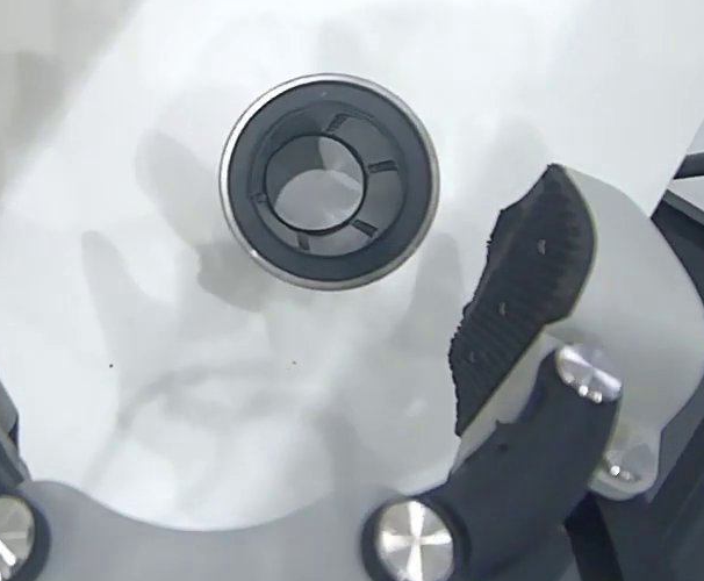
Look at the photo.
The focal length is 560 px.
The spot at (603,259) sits 8.4 cm from the camera.
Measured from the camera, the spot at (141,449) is 21.0 cm away.
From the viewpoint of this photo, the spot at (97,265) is 19.6 cm away.
